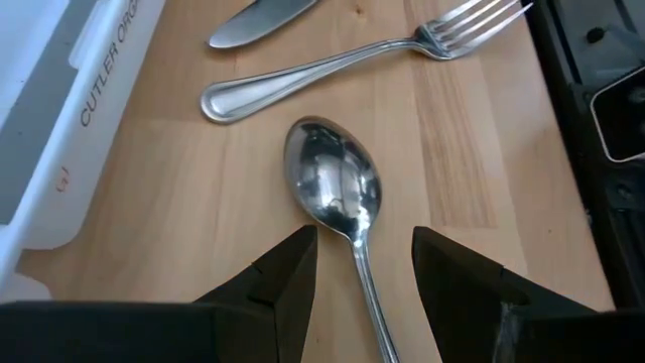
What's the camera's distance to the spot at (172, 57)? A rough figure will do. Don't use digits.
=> One hundred forty-six millimetres
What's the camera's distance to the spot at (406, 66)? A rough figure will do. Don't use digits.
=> One hundred seventy-seven millimetres
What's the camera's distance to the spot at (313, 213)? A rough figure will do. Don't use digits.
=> One hundred twenty-five millimetres
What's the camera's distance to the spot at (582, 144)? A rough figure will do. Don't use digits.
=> One hundred seventy-three millimetres
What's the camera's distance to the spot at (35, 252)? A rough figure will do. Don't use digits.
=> One hundred eleven millimetres
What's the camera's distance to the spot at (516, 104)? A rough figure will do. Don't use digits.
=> One hundred eighty-six millimetres
